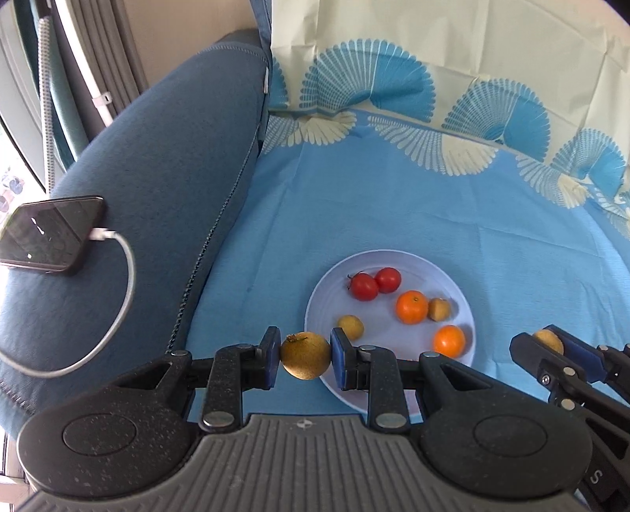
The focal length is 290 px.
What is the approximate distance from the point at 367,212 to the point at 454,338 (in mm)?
213

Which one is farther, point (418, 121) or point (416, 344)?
point (418, 121)

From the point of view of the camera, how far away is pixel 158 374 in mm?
80

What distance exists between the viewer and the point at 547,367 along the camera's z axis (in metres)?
0.10

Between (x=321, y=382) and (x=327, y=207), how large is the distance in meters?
0.24

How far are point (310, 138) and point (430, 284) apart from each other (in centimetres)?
32.9

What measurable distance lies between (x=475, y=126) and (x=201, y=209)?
531mm

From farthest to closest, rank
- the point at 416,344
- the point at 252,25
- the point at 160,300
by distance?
the point at 252,25
the point at 416,344
the point at 160,300

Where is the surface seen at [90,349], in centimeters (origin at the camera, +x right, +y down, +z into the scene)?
(-16.3, 6.5, 16.9)

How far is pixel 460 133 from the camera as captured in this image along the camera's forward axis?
19.41 inches

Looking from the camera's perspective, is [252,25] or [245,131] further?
[252,25]

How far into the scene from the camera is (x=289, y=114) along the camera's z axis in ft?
1.68

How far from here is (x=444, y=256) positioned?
37.3 cm

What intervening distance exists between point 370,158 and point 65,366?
0.50 metres

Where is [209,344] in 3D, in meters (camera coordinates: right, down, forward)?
(-0.102, 0.084, 0.287)

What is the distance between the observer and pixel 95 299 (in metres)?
0.18

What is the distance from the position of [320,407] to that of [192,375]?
21.8cm

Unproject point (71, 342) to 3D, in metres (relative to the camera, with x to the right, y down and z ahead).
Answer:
(-0.179, 0.060, 0.163)

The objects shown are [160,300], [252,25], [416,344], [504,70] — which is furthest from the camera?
[252,25]

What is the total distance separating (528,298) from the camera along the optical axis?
33.3 centimetres

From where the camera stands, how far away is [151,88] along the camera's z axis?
35.5 centimetres

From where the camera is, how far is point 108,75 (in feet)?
1.73

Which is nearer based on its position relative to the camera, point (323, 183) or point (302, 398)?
point (302, 398)
